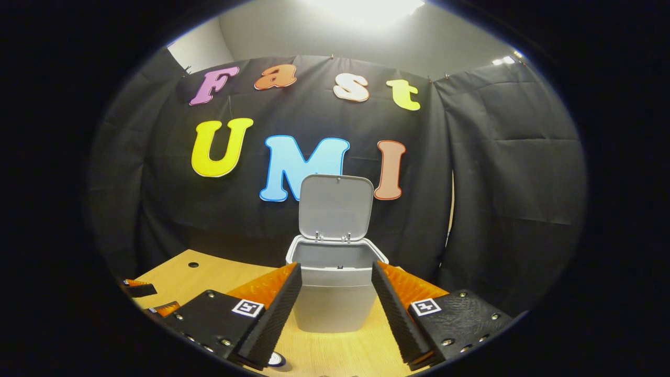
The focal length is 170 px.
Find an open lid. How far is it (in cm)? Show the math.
Position in the image: (336, 207)
Opposite edges: (299, 205), (371, 209)
Size in pixels = √((371 - 299)² + (209 - 205)²) = 72 px
Actual size ≈ 18.7 cm
Distance = focal length × actual size / size in pixels = 170 × 18.7 / 72 = 44.2 cm
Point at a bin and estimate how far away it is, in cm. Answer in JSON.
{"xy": [335, 290], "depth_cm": 25.5}
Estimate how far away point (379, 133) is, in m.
0.678
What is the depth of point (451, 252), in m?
0.626
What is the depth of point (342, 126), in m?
0.649
